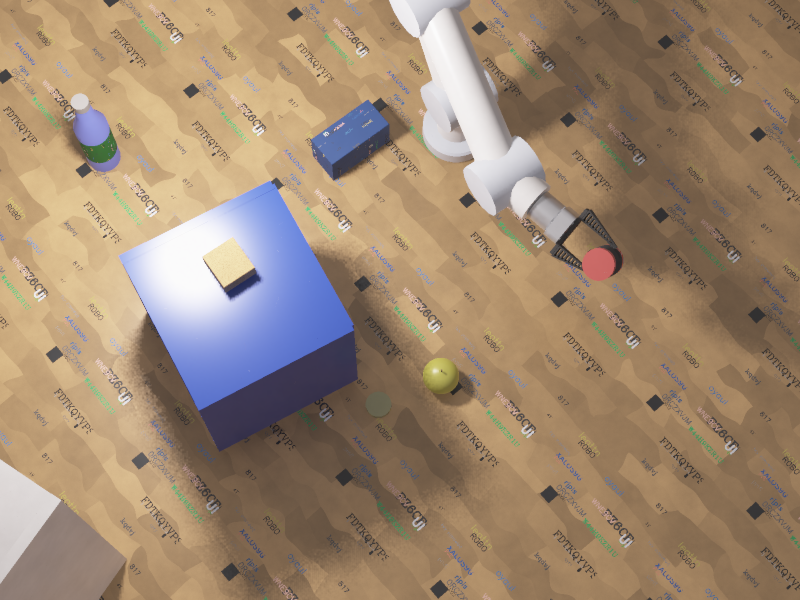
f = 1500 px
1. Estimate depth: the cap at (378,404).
260 centimetres
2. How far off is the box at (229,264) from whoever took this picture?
235 centimetres
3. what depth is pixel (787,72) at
281 centimetres
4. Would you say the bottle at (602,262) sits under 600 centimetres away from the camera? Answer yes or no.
yes
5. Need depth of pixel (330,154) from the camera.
267 centimetres
